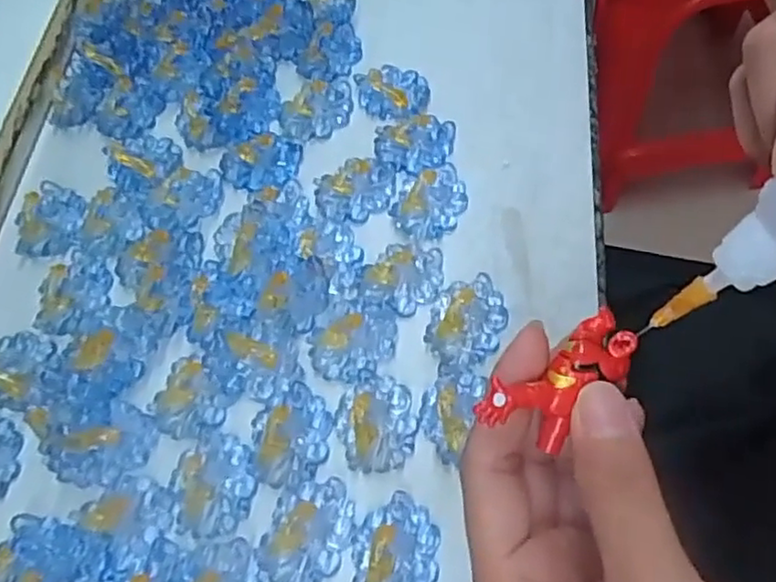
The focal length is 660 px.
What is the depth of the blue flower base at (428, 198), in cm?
29.8
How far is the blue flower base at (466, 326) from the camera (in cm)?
27.2
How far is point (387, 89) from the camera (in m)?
0.317
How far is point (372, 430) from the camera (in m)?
0.246
